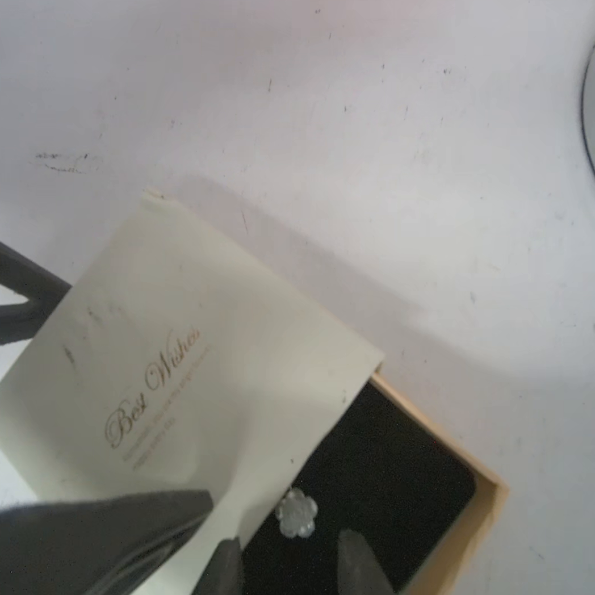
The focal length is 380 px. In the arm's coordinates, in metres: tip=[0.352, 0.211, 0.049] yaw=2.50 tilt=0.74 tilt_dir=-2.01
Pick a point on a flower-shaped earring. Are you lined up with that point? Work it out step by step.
Flower-shaped earring: pixel (297, 514)
Where the gripper would land, going straight down: (279, 527)
Offset right in the image ≈ 0.006 m
Offset up in the image ≈ 0.004 m
Image right, in the arm's axes = (cos(yaw), sin(yaw)) = (cos(2.50), sin(2.50)) = (-0.801, 0.598)
Image up, in the arm's axes = (-sin(yaw), cos(yaw)) = (-0.598, -0.801)
Move = offset right · image right + offset up · image up = 0.006 · (-0.801, 0.598) + 0.004 · (-0.598, -0.801) = (-0.007, 0.000) m
Target = tip + move = (0.352, 0.211) + (-0.007, 0.000) = (0.345, 0.211) m
Distance to move = √((-0.007)² + 0.000²) = 0.007 m
Lined up (within 0.02 m)? 0.007 < 0.02, so yes
